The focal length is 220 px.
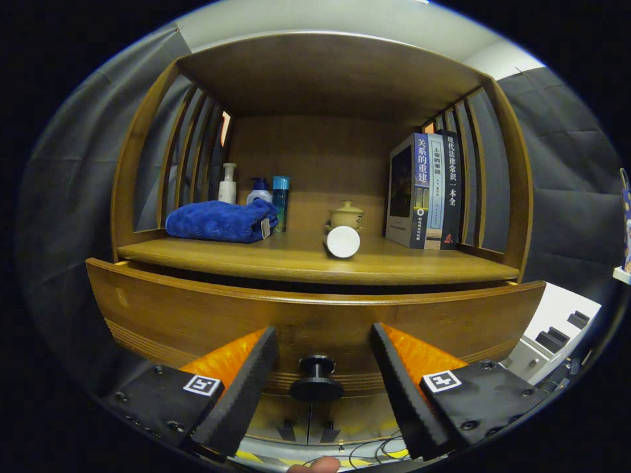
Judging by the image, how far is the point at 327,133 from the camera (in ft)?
1.702

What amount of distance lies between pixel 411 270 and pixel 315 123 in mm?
513

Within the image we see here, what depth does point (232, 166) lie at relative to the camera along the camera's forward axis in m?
0.502

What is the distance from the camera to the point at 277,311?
0.149 metres

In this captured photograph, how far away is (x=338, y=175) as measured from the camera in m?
0.543

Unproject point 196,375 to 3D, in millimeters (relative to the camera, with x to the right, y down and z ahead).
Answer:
(-55, 70, 65)

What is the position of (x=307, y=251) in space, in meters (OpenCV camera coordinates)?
(-0.011, 0.022, 0.284)

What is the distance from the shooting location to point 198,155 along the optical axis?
15.73 inches

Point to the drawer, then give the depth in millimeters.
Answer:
(318, 315), 148 millimeters

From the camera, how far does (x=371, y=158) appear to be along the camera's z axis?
1.741ft

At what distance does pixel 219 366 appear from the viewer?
0.084 meters

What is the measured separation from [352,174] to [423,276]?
42.4 cm

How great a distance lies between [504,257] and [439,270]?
14.7 centimetres

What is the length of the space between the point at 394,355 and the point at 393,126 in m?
0.624

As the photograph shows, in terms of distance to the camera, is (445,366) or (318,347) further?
(318,347)

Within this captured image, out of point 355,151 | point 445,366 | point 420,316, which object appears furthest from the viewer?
point 355,151

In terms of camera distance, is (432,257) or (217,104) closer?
(432,257)

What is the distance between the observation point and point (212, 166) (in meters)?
0.477
